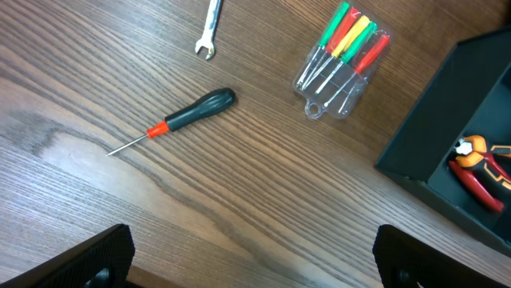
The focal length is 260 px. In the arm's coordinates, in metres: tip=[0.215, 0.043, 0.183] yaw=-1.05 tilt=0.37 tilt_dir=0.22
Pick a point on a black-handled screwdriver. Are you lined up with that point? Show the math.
Black-handled screwdriver: pixel (188, 114)
Going straight down, the gripper lands at: (235, 156)
Error right in the picture ≈ -0.048 m
Error up in the picture ≈ 0.046 m
Picture right, in the arm's axes = (cos(yaw), sin(yaw)) = (cos(-1.05), sin(-1.05)) = (0.498, -0.867)
Picture up, in the arm's axes = (-sin(yaw), cos(yaw)) = (0.867, 0.498)
Move = error right · picture right + error up · picture up = -0.048 · (0.498, -0.867) + 0.046 · (0.867, 0.498) = (0.016, 0.065) m
Target = tip + move = (0.215, 0.043) + (0.016, 0.065) = (0.231, 0.108) m
Distance to move = √(0.016² + 0.065²) = 0.067 m
Lined up (within 0.02 m)? 0.067 ≥ 0.02, so no
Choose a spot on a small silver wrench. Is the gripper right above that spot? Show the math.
Small silver wrench: pixel (209, 29)
Going straight down, the gripper lands at: (235, 156)
Error right in the picture ≈ -0.027 m
Error up in the picture ≈ 0.134 m
Picture right, in the arm's axes = (cos(yaw), sin(yaw)) = (cos(-1.05), sin(-1.05)) = (0.498, -0.867)
Picture up, in the arm's axes = (-sin(yaw), cos(yaw)) = (0.867, 0.498)
Move = error right · picture right + error up · picture up = -0.027 · (0.498, -0.867) + 0.134 · (0.867, 0.498) = (0.103, 0.090) m
Target = tip + move = (0.215, 0.043) + (0.103, 0.090) = (0.318, 0.133) m
Distance to move = √(0.103² + 0.090²) = 0.137 m
Lined up (within 0.02 m)? 0.137 ≥ 0.02, so no
